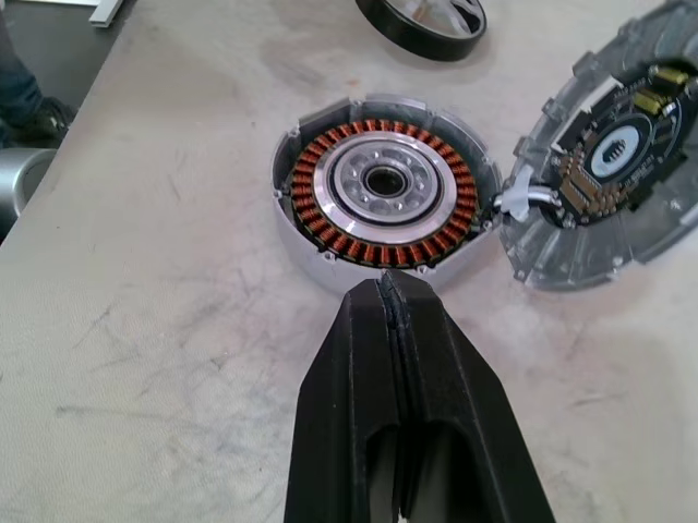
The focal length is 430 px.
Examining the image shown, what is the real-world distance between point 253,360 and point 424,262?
73mm

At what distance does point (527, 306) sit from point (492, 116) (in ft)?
0.37

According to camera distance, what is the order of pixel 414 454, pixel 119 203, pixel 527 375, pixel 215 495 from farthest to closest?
pixel 119 203
pixel 527 375
pixel 215 495
pixel 414 454

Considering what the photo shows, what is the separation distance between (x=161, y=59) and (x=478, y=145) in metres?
0.18

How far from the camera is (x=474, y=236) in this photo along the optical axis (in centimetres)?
17.3

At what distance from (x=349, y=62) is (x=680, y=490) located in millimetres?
243

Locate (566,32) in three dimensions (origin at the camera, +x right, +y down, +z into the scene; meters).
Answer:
(0.142, -0.147, 0.274)

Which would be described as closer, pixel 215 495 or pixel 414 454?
pixel 414 454

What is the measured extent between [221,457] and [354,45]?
0.23m

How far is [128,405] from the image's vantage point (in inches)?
5.81

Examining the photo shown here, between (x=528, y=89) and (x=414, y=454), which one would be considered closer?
(x=414, y=454)

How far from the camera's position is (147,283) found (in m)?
0.17

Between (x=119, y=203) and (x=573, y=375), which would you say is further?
(x=119, y=203)

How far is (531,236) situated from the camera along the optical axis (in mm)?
139

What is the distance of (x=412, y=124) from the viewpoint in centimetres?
20.0

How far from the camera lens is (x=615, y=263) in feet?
0.33

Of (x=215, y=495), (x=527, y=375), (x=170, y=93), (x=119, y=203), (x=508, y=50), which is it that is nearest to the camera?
(x=215, y=495)

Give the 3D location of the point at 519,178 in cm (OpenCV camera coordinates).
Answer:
(6.4, -3.0, 15.7)

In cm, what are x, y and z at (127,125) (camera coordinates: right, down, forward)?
(-10.8, -6.7, 21.3)

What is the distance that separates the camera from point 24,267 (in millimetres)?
171

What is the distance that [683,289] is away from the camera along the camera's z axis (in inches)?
7.13

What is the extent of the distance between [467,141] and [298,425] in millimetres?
158

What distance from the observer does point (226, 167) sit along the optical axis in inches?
8.00
